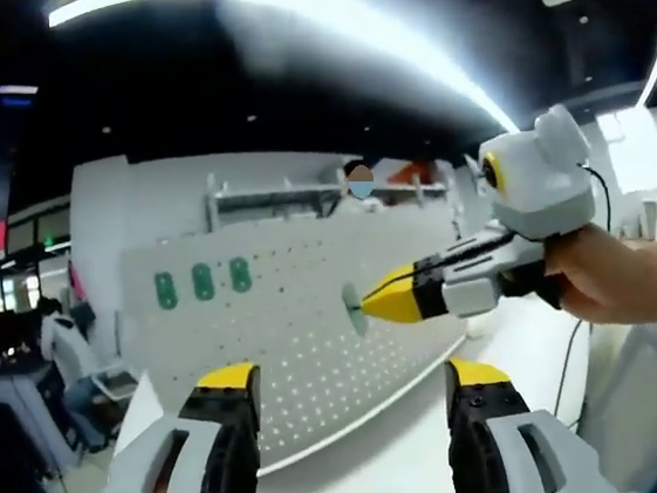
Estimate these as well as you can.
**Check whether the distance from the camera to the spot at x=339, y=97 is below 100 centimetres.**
no

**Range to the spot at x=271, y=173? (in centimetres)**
About 304 centimetres from the camera.

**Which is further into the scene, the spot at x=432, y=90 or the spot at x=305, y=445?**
The spot at x=432, y=90 sits farther back.

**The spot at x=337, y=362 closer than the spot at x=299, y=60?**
yes

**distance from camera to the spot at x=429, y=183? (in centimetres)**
About 472 centimetres from the camera.

